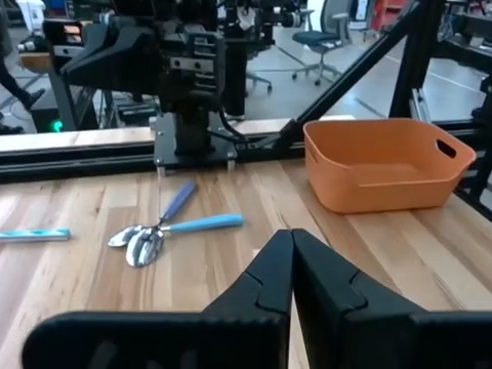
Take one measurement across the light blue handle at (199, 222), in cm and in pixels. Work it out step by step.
Actual size ≈ 9.2 cm
Edge pixels: (165, 227), (242, 218)
Size in pixels = √((242 - 165)² + (227 - 218)²) = 78 px
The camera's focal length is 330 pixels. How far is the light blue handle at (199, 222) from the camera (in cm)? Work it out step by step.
Depth = focal length · actual size / size in pixels = 330 · 9.2 / 78 = 38.9 cm
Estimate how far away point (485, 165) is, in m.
0.657
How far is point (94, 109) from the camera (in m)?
1.826
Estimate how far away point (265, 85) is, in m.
3.644
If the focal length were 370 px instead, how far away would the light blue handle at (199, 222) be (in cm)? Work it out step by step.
Depth = focal length · actual size / size in pixels = 370 · 9.2 / 78 = 43.6 cm
